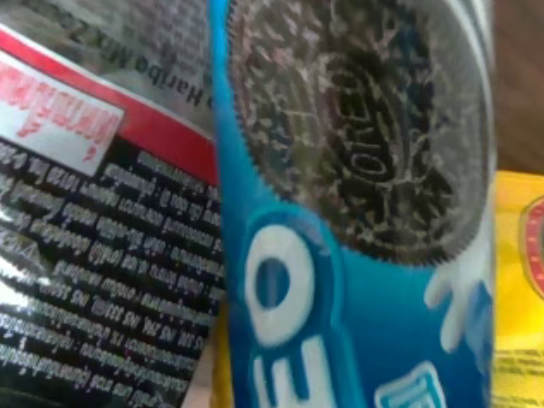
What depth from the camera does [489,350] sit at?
0.082 metres

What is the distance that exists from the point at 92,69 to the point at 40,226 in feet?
0.082

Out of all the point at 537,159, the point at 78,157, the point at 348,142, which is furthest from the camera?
the point at 537,159

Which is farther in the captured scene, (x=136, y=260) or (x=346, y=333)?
(x=136, y=260)

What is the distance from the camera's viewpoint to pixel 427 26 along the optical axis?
70mm

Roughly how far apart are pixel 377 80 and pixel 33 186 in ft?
0.177

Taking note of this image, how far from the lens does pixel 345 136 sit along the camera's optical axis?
72 millimetres

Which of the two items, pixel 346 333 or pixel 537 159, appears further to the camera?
pixel 537 159

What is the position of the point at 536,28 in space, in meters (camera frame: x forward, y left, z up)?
(0.129, -0.064, 0.043)

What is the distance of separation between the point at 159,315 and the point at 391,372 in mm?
42

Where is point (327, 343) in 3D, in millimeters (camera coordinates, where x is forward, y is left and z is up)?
(76, -8, -19)

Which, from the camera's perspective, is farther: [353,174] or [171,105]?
[171,105]

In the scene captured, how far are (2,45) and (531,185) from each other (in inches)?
3.99

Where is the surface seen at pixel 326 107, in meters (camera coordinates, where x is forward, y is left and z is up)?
(0.072, -0.007, 0.012)

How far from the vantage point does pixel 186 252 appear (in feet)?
0.322

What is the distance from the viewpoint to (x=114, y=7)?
0.094m

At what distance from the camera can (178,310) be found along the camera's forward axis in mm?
98

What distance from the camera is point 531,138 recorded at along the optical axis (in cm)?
13.6

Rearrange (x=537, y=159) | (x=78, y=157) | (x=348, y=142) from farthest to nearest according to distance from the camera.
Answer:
(x=537, y=159)
(x=78, y=157)
(x=348, y=142)

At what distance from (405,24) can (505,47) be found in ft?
0.240

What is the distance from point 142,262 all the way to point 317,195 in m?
0.037

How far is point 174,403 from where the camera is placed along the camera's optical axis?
9.9 cm

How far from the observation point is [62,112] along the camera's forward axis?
9.1 centimetres
